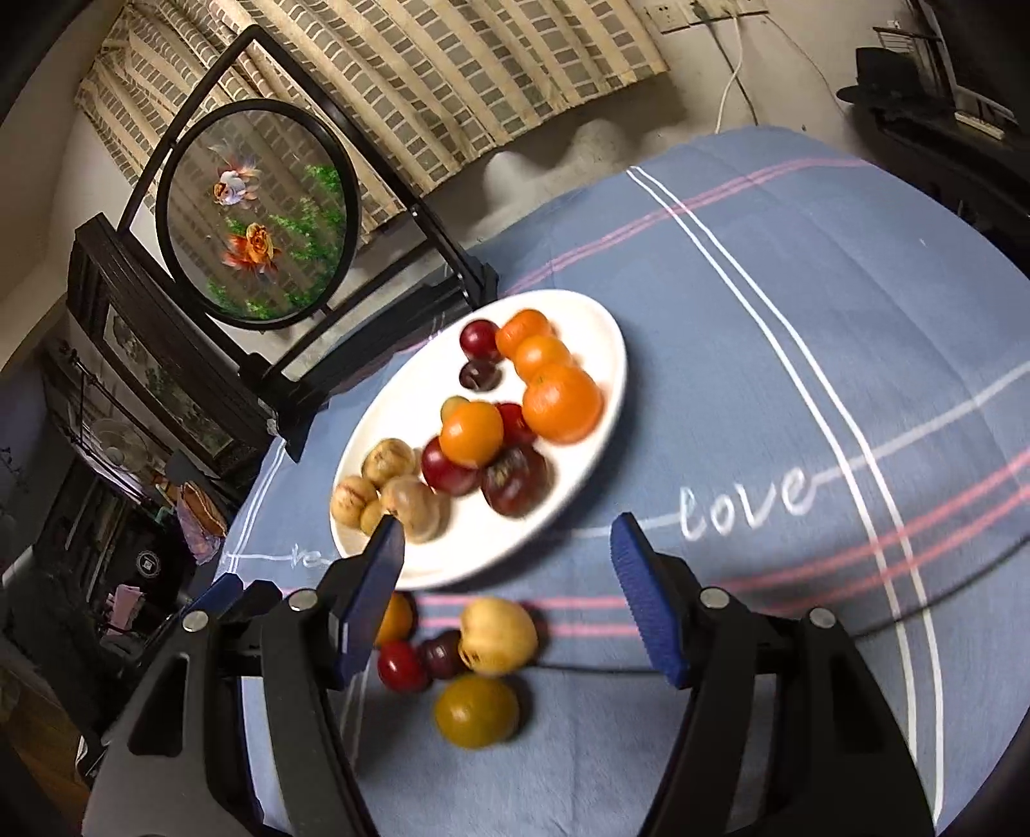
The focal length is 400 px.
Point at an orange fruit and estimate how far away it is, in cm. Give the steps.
Pixel: (563, 402)
Opposite edges: (537, 433), (586, 373)
Apparent size = √((586 − 537)² + (433 − 373)²) = 77 px
True size ≈ 4.3 cm
Depth = focal length × true size ÷ apparent size = 400 × 4.3 ÷ 77 = 22.3 cm
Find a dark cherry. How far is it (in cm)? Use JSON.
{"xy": [402, 672], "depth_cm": 17.7}
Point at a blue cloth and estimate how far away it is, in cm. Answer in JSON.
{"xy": [831, 355], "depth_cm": 15.4}
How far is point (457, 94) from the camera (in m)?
0.695
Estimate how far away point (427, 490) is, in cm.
23.8
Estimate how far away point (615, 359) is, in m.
0.217
